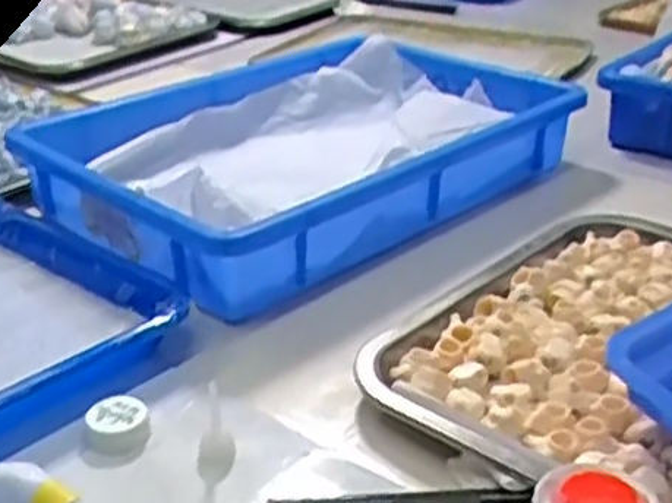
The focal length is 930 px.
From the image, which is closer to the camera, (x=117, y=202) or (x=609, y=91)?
(x=117, y=202)

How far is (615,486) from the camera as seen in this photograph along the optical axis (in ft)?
0.99

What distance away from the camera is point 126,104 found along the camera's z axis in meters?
0.69

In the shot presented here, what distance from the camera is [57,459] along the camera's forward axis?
0.43 metres

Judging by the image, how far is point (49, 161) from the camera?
0.58 metres

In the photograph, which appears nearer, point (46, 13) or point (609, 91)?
point (609, 91)

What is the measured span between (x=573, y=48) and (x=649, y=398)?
593 mm

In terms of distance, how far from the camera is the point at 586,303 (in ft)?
1.66

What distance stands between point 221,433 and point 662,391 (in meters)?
0.19

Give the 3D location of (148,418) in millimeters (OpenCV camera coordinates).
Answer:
(-90, 80, 444)

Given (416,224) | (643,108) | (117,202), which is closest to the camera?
(117,202)

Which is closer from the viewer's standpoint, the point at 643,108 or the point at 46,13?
the point at 643,108

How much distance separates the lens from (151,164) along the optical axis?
0.71 metres

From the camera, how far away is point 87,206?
58.2cm

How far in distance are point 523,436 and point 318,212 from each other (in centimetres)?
17.6

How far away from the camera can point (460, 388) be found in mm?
444

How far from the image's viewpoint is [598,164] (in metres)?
0.73

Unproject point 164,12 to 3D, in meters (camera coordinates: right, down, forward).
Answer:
(-0.189, -0.264, 1.022)

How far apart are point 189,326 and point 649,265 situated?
265mm

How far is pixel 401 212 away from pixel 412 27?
1.709 feet

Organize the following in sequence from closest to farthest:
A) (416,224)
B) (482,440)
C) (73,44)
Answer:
(482,440)
(416,224)
(73,44)

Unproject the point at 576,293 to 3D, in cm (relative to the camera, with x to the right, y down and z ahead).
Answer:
(13.2, 2.3, 52.0)

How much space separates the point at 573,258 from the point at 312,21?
63.9cm
